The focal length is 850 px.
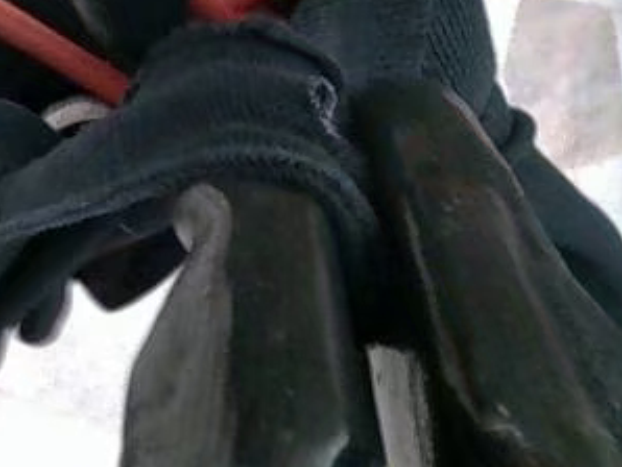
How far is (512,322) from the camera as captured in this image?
0.06 meters

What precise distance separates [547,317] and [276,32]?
42 millimetres

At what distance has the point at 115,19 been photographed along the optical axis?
0.387ft

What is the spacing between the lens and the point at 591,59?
4.225 ft

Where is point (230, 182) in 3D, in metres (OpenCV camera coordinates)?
(-0.007, -0.005, 0.075)

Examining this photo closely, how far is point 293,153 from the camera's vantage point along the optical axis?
3.02 inches

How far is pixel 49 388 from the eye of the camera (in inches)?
32.60

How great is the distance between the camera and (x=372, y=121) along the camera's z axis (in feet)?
0.27

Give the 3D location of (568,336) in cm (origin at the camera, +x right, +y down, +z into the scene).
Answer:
(1.8, 0.7, 6.5)

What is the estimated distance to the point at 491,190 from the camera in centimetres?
7.3

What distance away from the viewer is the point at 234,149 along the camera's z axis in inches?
3.04

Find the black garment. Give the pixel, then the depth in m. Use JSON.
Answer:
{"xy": [228, 138], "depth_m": 0.079}

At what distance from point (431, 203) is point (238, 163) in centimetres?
1.7
